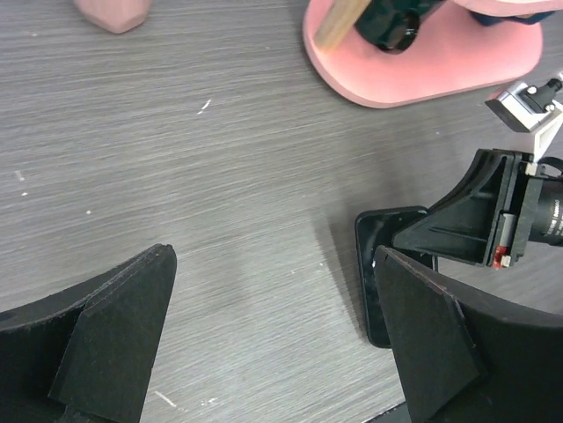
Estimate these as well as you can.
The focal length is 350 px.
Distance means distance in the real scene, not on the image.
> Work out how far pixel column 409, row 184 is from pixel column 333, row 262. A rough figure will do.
15 cm.
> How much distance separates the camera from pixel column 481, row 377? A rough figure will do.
7 cm.
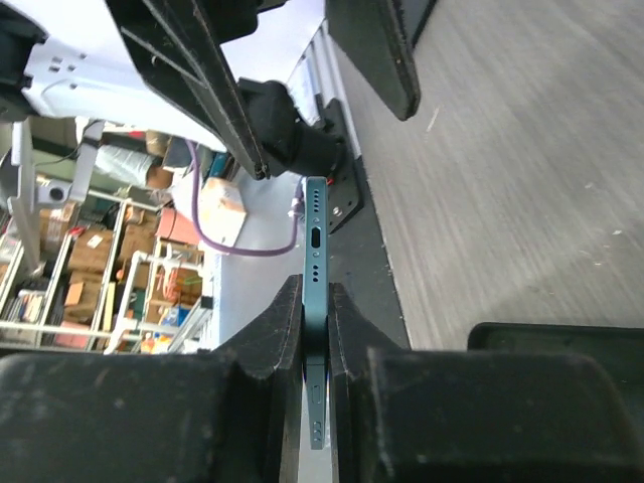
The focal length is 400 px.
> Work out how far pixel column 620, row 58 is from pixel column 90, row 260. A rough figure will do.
418 cm.
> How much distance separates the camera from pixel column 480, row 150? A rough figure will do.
31 cm.
